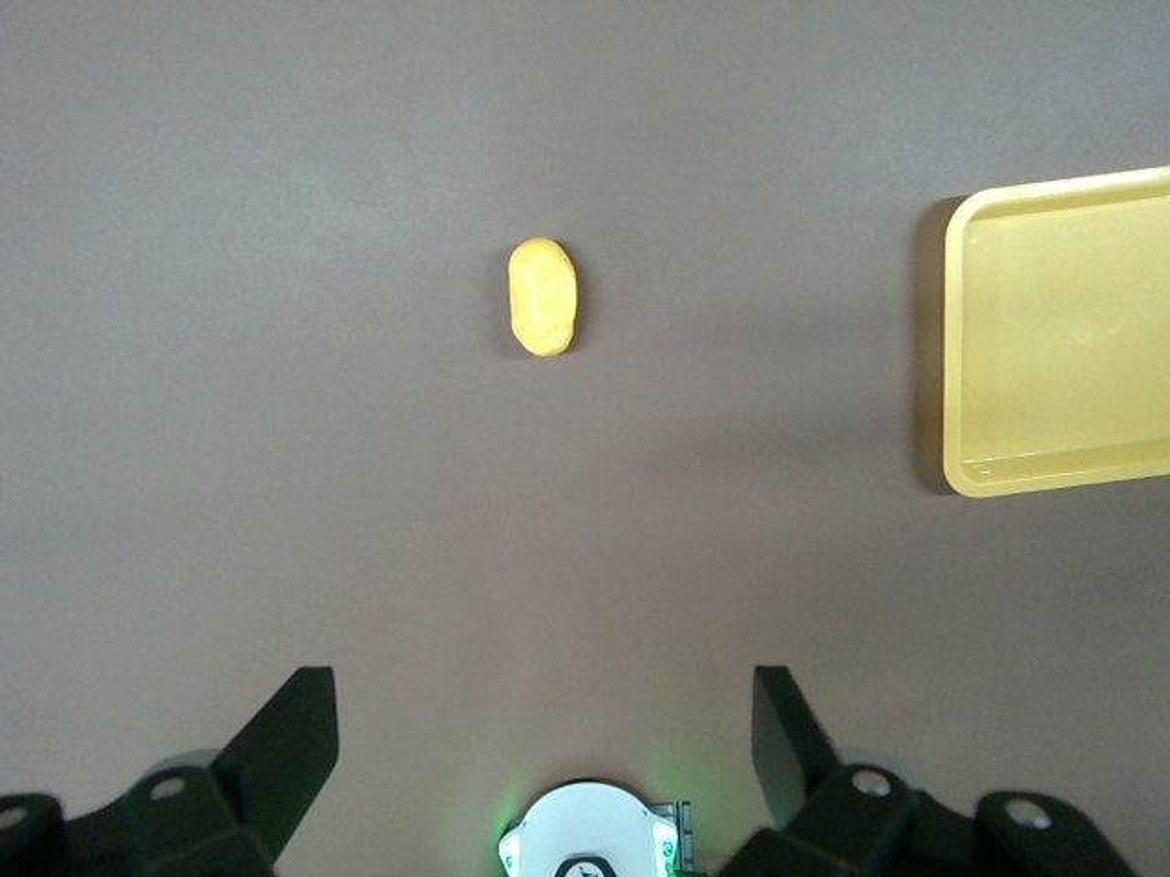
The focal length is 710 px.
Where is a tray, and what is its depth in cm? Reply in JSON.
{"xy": [1057, 265], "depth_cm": 60.0}
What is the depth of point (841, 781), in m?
0.108
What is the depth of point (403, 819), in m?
0.735
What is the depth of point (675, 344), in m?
0.614
